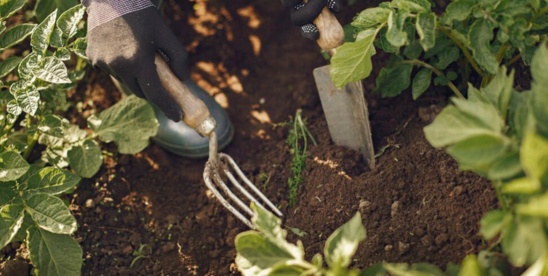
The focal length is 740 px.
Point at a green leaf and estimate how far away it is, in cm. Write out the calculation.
Position in the image: (126, 124)
Edges: (89, 127), (157, 122)
Apparent size = √((157 - 89)² + (127 - 122)²) = 68 px
Real size ≈ 8.9 cm
Distance from the camera = focal length × real size / apparent size = 740 × 8.9 / 68 = 96.9 cm
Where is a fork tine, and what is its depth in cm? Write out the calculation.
Position in the image: (249, 183)
Edges: (220, 153), (281, 216)
Apparent size = √((281 - 220)² + (216 - 153)²) = 88 px
Real size ≈ 10.7 cm
Distance from the camera = focal length × real size / apparent size = 740 × 10.7 / 88 = 90.0 cm
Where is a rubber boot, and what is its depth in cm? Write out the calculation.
Position in the image: (186, 133)
Edges: (112, 80), (231, 139)
Apparent size = √((231 - 112)² + (139 - 80)²) = 133 px
Real size ≈ 17.9 cm
Distance from the camera = focal length × real size / apparent size = 740 × 17.9 / 133 = 99.6 cm
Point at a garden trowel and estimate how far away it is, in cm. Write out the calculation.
Position in the image: (344, 97)
Edges: (322, 10), (369, 167)
Apparent size = √((369 - 322)² + (167 - 10)²) = 164 px
Real size ≈ 20.2 cm
Distance from the camera = focal length × real size / apparent size = 740 × 20.2 / 164 = 91.1 cm
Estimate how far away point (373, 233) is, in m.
0.828
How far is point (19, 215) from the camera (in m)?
0.815
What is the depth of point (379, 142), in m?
0.926
